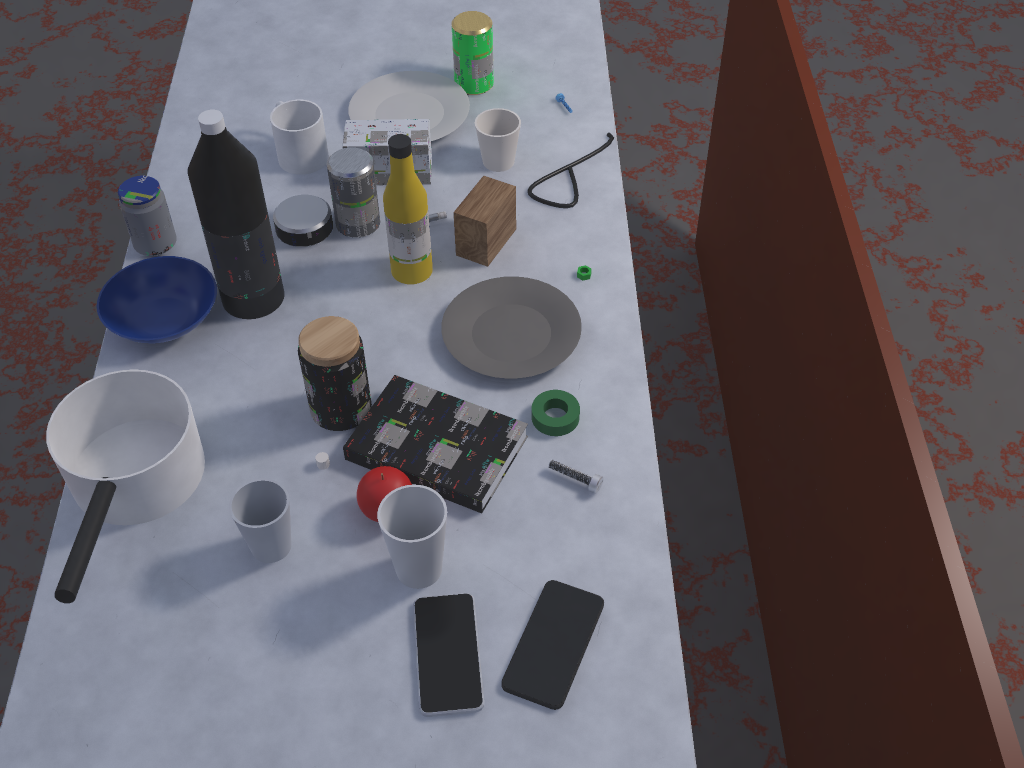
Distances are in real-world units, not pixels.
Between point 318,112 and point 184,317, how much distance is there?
40.8 cm

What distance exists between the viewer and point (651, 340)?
2.700 meters

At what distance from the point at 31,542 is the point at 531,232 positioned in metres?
1.226

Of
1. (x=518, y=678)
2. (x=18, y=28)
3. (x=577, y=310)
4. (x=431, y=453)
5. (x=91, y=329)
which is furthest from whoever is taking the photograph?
(x=18, y=28)

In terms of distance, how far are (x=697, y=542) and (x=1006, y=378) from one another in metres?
0.814

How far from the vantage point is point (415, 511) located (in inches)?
55.17

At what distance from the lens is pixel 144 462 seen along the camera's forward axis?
153.7 centimetres

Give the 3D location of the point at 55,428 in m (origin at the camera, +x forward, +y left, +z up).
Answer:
(1.475, 0.550, -0.054)

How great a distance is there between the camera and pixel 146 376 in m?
1.520

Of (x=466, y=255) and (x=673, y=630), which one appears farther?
(x=466, y=255)

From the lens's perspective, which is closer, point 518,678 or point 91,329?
point 518,678

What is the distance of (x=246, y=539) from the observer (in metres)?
1.406

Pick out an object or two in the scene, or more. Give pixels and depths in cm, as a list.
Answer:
- jar (334, 373): 148.1 cm

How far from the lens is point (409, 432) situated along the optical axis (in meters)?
1.537

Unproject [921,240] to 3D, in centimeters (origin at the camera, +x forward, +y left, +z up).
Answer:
(290.3, -97.1, 34.0)

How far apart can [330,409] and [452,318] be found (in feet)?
0.790

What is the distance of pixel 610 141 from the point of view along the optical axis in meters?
1.944

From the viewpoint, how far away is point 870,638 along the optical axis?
1574 mm
